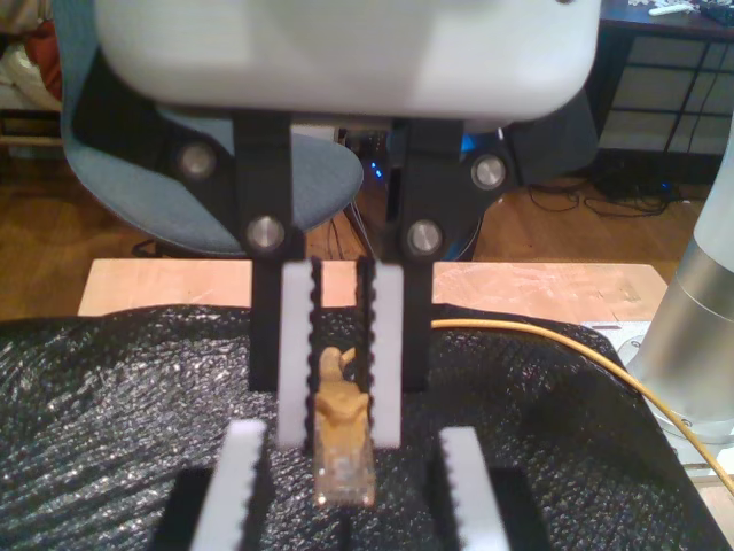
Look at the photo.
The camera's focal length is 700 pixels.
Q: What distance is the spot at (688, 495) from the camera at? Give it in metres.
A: ~0.494 m
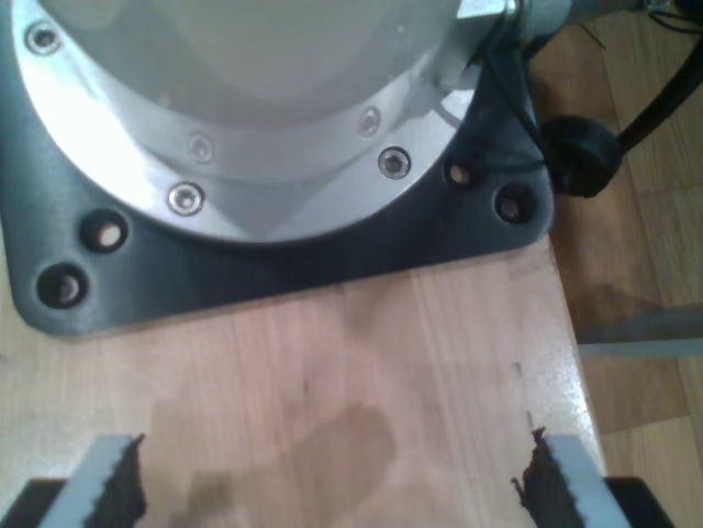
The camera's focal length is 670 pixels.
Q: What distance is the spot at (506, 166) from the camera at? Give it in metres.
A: ~0.193 m
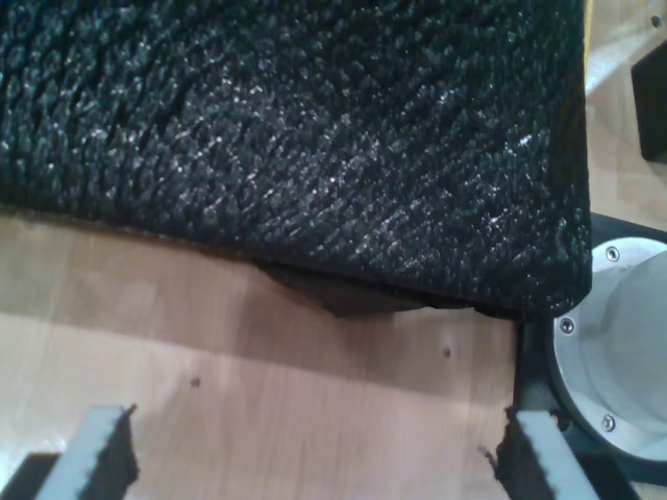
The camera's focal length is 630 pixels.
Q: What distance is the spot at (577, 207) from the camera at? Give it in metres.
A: ~0.275 m
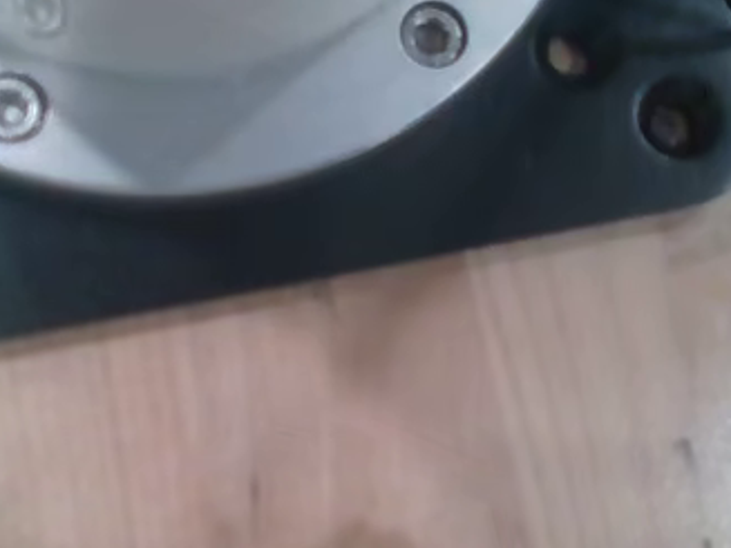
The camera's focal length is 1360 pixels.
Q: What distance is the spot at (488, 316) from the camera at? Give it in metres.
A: ~0.189 m
